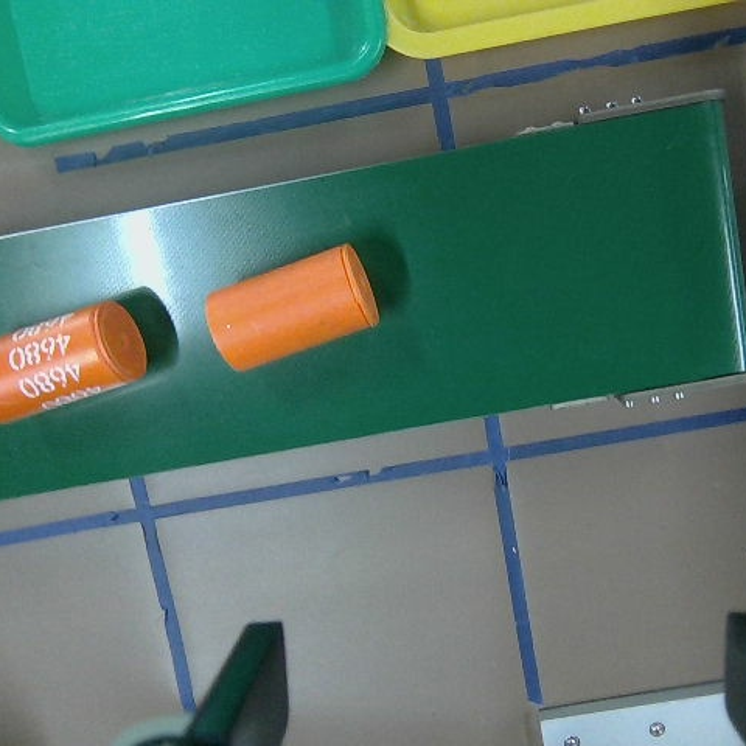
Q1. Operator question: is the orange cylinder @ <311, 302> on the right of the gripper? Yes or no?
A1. No.

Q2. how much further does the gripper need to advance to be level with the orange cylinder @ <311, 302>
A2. 8.8 in forward.

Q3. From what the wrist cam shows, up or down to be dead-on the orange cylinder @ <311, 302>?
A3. Go up.

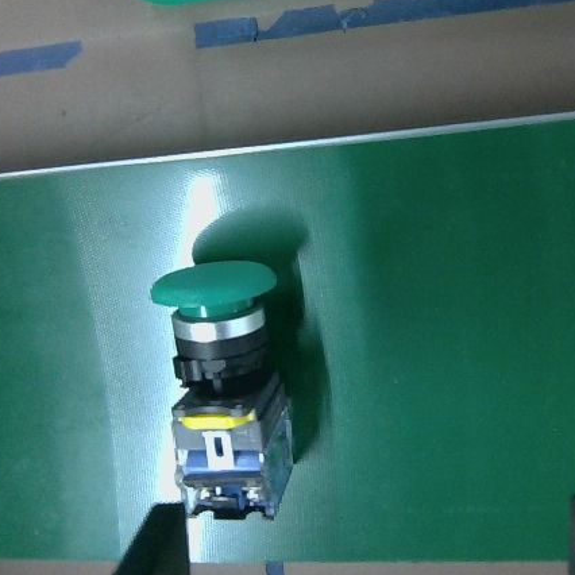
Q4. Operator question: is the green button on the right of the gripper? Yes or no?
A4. No.

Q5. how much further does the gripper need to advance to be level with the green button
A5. 1.0 in forward.

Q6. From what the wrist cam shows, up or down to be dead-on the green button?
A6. Go up.

